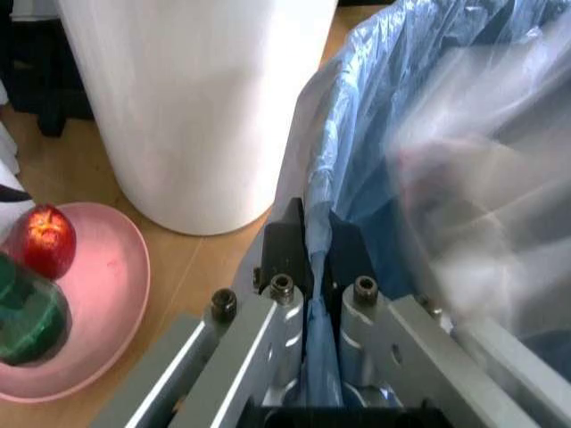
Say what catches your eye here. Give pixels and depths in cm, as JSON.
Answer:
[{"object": "pink plate", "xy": [107, 294], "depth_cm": 40.5}]

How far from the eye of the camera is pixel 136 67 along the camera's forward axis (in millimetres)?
288

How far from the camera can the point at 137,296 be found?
1.336ft

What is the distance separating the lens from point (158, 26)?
25.9 centimetres

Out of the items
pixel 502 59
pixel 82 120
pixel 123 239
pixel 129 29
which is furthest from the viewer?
pixel 82 120

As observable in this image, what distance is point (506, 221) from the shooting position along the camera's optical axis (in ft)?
0.673

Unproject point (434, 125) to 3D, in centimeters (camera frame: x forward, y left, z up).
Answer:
(20.0, -10.5, 4.7)

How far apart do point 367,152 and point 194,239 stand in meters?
0.353

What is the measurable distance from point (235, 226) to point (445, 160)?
354 mm

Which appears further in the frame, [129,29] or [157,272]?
[157,272]

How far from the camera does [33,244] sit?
34.6 centimetres

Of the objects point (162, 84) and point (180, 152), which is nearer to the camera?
point (162, 84)

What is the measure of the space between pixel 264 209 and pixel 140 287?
0.219 metres

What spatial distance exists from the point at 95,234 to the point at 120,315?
10.6 centimetres

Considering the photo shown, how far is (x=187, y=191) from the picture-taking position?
0.410 meters

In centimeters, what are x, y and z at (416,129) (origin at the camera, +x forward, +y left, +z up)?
(20.3, -9.3, 4.6)

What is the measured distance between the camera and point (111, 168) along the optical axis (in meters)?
0.496

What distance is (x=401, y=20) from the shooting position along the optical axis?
15.6 cm
